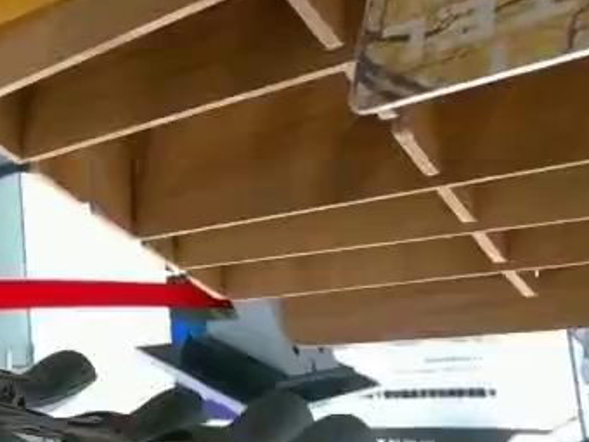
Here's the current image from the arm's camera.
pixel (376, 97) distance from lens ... 110 mm
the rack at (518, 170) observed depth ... 193 mm
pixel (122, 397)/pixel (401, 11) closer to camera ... Pixel (401, 11)
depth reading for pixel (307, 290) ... 271 mm
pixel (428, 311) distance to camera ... 279 mm
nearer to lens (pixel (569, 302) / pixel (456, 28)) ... Pixel (456, 28)
